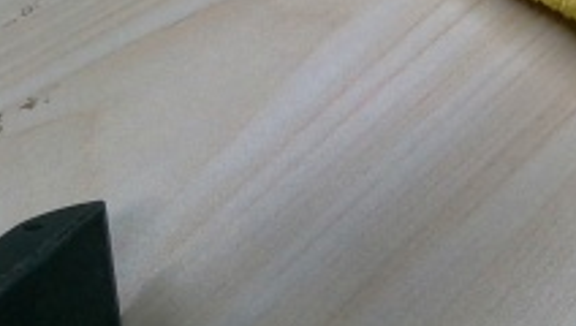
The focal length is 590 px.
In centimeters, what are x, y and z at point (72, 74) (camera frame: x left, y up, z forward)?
(4.4, 1.8, 12.6)

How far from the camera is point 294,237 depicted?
10.4 cm

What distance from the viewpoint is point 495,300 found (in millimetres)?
95

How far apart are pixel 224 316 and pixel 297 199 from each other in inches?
0.96

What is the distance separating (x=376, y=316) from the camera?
9.6cm

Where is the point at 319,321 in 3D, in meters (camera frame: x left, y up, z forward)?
(-0.005, -0.026, 0.096)

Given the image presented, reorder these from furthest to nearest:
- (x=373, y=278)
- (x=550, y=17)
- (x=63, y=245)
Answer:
(x=550, y=17) → (x=373, y=278) → (x=63, y=245)

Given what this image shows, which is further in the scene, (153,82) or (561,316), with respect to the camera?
(153,82)

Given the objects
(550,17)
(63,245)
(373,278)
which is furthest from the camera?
(550,17)

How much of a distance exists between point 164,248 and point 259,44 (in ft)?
0.155

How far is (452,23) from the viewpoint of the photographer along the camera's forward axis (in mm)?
124

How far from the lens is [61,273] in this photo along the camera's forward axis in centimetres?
7.6

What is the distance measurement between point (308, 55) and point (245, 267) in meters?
0.047

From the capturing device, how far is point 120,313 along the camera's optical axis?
0.329 feet

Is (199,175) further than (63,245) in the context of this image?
Yes

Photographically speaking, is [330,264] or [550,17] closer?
[330,264]

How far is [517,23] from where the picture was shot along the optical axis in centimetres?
12.3

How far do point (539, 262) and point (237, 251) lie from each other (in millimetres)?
52

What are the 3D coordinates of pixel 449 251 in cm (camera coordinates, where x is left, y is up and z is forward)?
(-2.8, -1.5, 10.0)

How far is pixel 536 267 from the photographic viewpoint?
0.319 feet

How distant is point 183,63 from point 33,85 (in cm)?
3.0

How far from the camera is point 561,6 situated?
11.9cm
